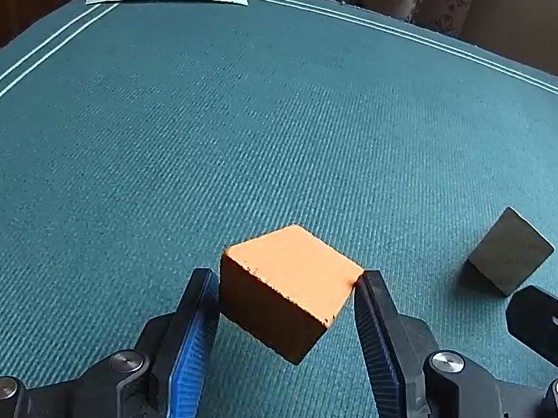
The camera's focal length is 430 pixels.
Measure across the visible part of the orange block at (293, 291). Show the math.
True span ≈ 3.0 cm
Opposite edges: (229, 246), (334, 321)
Span in pixels = √((334 − 229)² + (321 − 246)²) = 129 px
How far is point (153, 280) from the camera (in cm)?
15.9
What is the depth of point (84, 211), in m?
0.176
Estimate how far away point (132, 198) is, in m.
0.187
